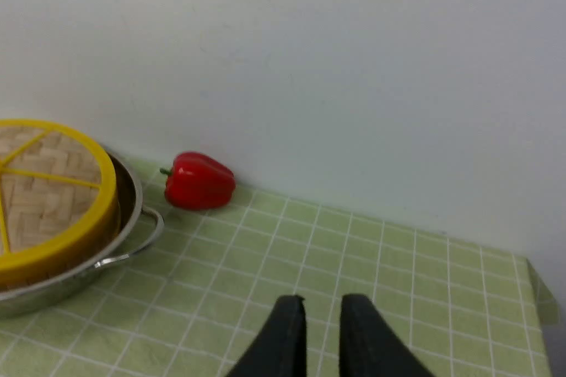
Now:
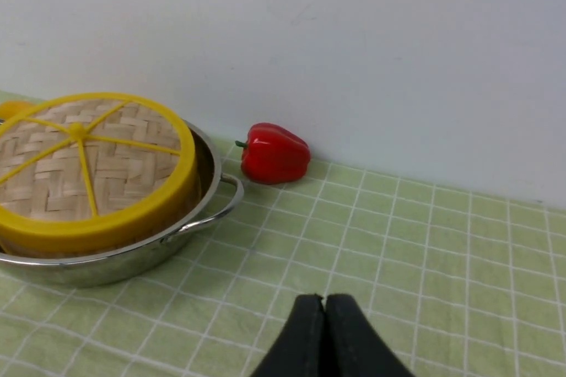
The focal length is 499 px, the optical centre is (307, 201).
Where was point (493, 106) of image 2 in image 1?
[402, 146]
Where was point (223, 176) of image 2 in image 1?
[144, 209]
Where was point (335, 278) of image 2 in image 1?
[249, 307]
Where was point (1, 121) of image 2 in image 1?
out of view
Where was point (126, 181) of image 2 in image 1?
[42, 216]
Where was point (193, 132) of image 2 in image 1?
[115, 161]
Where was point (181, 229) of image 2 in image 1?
[96, 265]
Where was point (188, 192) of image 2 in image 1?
[105, 225]
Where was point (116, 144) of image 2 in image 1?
[34, 178]
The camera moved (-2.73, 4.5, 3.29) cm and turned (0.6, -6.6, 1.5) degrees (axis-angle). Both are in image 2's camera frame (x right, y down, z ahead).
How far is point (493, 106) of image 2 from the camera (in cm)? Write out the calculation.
In image 1: (402, 146)
Lens distortion: small
Without the rotation = (402, 146) rotated by (-0.6, 6.6, -1.5) degrees = (462, 146)
Disparity in y = 146 − 106 = 40 px
Pixels from centre = 146 − 201 = -55 px
Depth = (focal length × move down − pixels from centre × move ahead) / disparity = (499 × 4.5 − (-55) × 3.29) / 40 = (2245.5 − (-180.95)) / 40 = 2426.45 / 40 = 60.7 cm
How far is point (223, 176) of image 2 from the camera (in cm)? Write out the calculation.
In image 1: (144, 209)
Lens distortion: small
Without the rotation = (144, 209) rotated by (-0.6, 6.6, -1.5) degrees = (206, 217)
Disparity in y = 217 − 176 = 41 px
Pixels from centre = 217 − 201 = 16 px
Depth = (focal length × move down − pixels from centre × move ahead) / disparity = (499 × 4.5 − 16 × 3.29) / 41 = (2245.5 − 52.64) / 41 = 2192.86 / 41 = 53.5 cm
